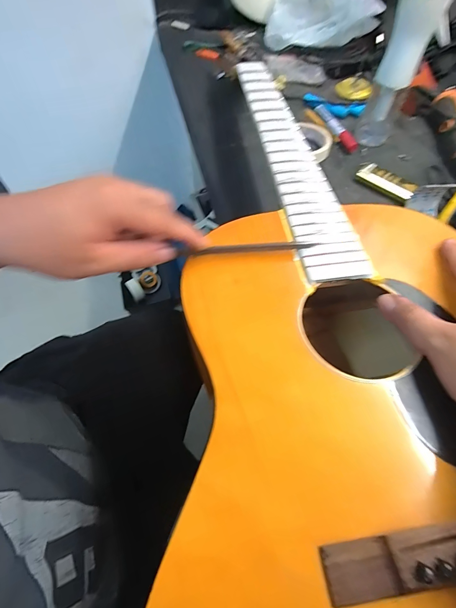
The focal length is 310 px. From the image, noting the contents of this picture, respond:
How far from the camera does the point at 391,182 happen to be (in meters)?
0.458

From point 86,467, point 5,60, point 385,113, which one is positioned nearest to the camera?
point 86,467

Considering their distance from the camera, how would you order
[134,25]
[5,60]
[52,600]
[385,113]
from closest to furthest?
1. [52,600]
2. [385,113]
3. [134,25]
4. [5,60]

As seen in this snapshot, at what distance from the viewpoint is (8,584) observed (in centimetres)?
20.2

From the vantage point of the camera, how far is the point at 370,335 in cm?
35.0

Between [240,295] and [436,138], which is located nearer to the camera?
[240,295]

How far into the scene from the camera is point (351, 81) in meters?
0.621

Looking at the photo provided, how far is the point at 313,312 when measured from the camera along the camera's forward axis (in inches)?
13.89

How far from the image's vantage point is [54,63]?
1.164 m

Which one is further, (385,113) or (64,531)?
(385,113)

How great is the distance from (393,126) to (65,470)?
709 millimetres

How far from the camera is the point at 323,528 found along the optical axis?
0.584ft

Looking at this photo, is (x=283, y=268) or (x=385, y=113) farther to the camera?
(x=385, y=113)

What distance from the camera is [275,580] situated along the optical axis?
16.9cm

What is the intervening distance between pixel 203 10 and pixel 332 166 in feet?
2.008

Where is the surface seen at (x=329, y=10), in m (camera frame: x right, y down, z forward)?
(0.214, -0.619, 0.647)

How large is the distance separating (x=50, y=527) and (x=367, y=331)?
367mm

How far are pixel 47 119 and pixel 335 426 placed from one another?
175.7 cm

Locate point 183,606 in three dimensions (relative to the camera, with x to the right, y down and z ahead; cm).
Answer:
(-2.4, 16.2, 16.4)

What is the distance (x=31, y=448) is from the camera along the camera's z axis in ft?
0.988

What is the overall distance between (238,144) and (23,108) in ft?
4.038

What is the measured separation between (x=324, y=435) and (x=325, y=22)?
2.776 feet

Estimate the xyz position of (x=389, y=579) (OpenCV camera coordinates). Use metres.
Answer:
(0.086, 0.147, 0.163)
